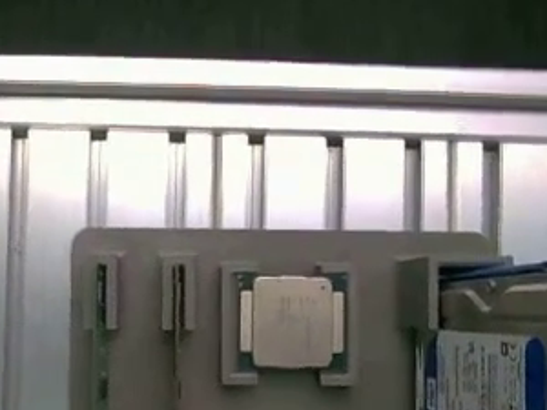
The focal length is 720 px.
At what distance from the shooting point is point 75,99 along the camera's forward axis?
1.189 feet

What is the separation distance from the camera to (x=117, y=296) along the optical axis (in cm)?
32.1

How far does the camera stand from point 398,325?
36.4 cm

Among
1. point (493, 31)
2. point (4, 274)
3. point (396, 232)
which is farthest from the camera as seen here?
point (493, 31)

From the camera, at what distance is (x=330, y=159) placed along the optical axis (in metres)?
0.383

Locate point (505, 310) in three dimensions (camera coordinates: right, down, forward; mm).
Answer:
(84, 39, 276)

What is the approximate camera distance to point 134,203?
14.12 inches

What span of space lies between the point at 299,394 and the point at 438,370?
6.6cm

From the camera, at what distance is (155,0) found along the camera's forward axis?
4.154 feet

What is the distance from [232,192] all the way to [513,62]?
3.665 ft

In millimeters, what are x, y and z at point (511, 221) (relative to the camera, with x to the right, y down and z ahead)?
(119, 10, 390)

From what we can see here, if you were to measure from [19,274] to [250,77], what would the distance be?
154 millimetres

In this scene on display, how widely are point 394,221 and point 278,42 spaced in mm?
960

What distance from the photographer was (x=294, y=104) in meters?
0.382

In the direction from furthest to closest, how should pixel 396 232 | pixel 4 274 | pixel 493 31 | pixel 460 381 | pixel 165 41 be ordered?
1. pixel 493 31
2. pixel 165 41
3. pixel 396 232
4. pixel 4 274
5. pixel 460 381

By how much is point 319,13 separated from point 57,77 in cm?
100.9

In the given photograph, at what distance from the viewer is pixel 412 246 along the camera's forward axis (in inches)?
14.69

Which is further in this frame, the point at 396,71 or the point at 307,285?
the point at 396,71

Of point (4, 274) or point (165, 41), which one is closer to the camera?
point (4, 274)

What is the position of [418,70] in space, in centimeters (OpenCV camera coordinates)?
(7.2, -6.8, 39.4)

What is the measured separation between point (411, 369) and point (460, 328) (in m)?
0.058

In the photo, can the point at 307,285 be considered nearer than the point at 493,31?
Yes

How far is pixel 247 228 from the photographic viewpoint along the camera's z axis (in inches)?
14.43
